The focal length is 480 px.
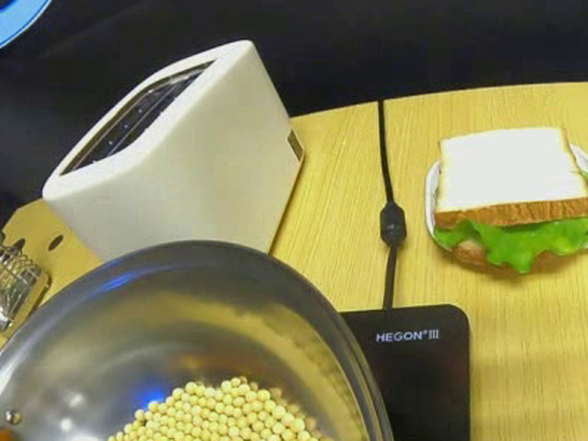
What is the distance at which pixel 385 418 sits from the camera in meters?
0.122

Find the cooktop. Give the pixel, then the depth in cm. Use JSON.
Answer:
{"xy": [425, 373], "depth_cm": 20.7}

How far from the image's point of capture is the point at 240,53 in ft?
1.304

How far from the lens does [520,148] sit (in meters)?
0.317

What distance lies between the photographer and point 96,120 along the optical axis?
794 millimetres

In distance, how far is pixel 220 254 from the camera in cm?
21.2

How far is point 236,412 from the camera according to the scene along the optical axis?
219mm

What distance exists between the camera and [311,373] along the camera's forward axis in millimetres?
192

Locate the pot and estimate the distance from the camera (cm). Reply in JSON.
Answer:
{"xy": [156, 320], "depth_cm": 24.2}

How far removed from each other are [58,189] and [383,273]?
0.833 feet

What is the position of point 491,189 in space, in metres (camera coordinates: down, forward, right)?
(-0.026, 0.288, 0.124)

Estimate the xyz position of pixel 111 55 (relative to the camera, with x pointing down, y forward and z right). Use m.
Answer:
(-0.316, 0.702, -0.322)

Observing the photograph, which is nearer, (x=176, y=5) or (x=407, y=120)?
(x=407, y=120)

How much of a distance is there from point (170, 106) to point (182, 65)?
0.130 meters

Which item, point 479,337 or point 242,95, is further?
point 242,95

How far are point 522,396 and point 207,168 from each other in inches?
10.43

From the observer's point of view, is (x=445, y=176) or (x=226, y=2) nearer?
(x=445, y=176)

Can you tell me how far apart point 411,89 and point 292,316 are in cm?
56.7

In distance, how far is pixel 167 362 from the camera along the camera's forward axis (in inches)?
9.70
